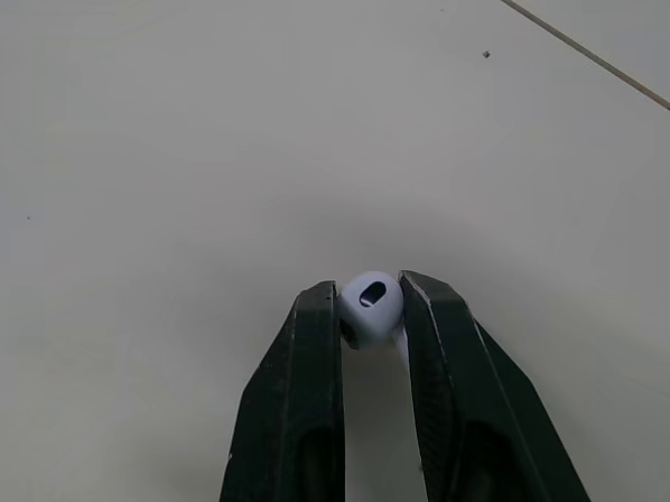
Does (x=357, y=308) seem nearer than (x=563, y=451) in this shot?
No

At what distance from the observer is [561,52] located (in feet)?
0.444

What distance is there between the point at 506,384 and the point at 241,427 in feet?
0.128

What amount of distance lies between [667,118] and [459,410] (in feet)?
0.402

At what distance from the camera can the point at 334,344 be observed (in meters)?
0.071

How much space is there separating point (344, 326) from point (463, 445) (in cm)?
3.6

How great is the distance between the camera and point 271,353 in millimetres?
74

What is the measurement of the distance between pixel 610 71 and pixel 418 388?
0.118 metres

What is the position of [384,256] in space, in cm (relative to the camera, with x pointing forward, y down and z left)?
(11.2, 0.1, -1.3)

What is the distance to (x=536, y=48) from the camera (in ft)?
0.447

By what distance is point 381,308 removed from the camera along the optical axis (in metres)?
0.089

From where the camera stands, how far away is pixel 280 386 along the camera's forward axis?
67mm

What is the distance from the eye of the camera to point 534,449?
0.189 feet

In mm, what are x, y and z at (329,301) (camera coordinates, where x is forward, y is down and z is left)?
(83, 10, 1)

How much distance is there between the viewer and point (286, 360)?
0.233 feet

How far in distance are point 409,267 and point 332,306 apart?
0.036m

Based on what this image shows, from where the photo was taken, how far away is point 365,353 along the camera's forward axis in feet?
0.340

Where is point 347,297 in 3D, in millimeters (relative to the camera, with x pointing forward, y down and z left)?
(91, 10, -3)
